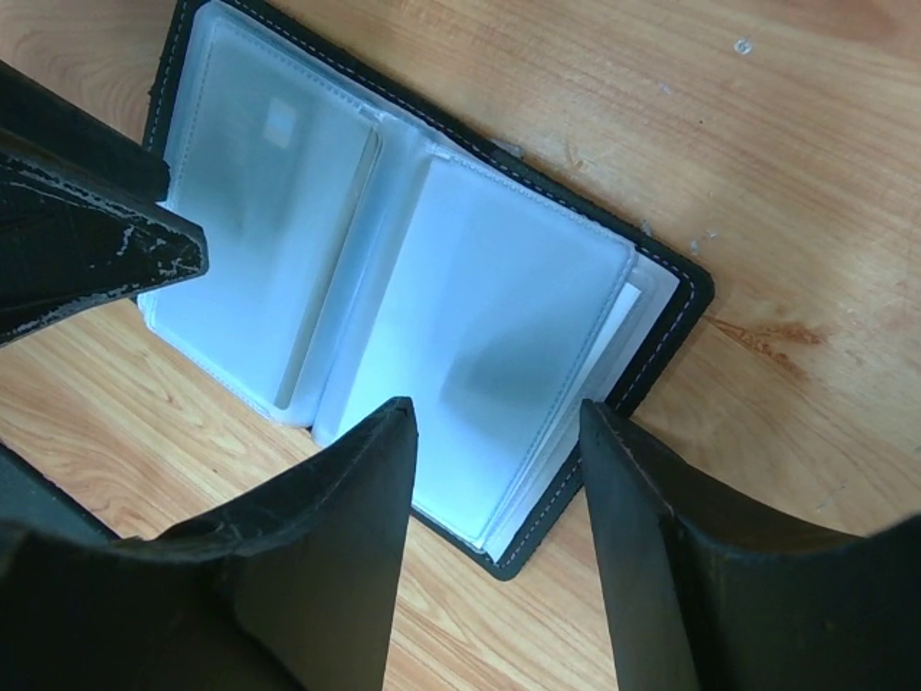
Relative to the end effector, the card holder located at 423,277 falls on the left.
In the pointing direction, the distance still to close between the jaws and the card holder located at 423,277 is 2.6 cm.
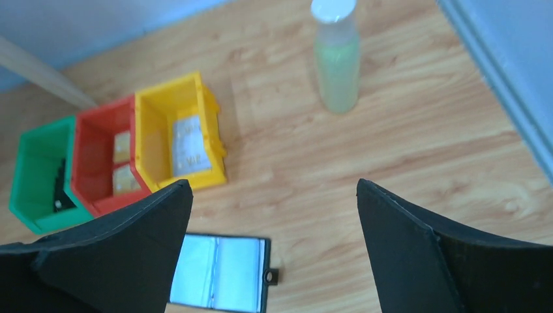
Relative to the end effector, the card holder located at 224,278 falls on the left.
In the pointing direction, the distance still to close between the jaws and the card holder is 3.9 cm.
